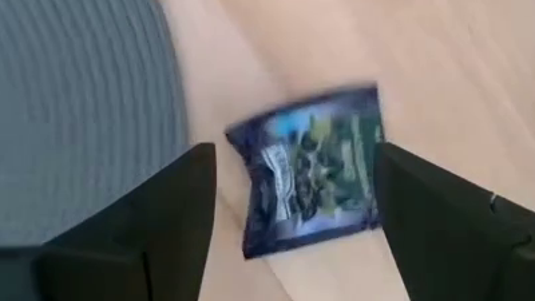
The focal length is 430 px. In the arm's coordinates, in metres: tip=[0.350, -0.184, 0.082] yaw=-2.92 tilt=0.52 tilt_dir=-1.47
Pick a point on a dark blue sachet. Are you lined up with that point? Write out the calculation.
Dark blue sachet: pixel (313, 185)
Where the gripper would land: (270, 165)
Error right in the image: about 0.020 m
Error up in the image: about -0.009 m
Image right, in the arm's axes = (cos(yaw), sin(yaw)) = (cos(-2.92), sin(-2.92)) = (-0.976, -0.220)
Image up, in the arm's axes = (-sin(yaw), cos(yaw)) = (0.220, -0.976)
Move = error right * image right + error up * image up = 0.020 * (-0.976, -0.220) + (-0.009) * (0.220, -0.976) = (-0.021, 0.004) m
New position = tip + move = (0.350, -0.184) + (-0.021, 0.004) = (0.329, -0.180) m
Distance to move = sqrt((-0.021)^2 + 0.004^2) = 0.021 m
Lined up (within 0.02 m)? 0.021 >= 0.02, so no
